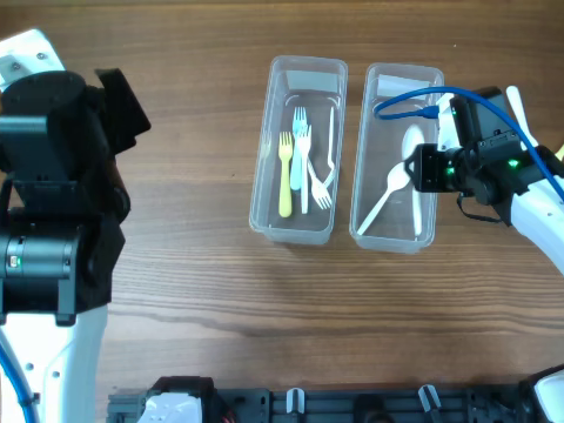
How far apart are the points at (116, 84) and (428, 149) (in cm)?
39.0
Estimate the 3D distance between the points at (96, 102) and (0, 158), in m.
0.105
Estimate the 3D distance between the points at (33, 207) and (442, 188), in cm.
49.5
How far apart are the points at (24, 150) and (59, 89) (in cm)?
5.1
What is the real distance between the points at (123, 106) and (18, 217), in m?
0.163
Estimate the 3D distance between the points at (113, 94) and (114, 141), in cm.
4.6
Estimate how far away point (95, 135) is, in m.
0.405
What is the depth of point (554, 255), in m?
0.529
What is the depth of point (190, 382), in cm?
70.0
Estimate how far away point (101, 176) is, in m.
0.419
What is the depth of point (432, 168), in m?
0.727
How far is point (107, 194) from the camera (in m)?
0.431
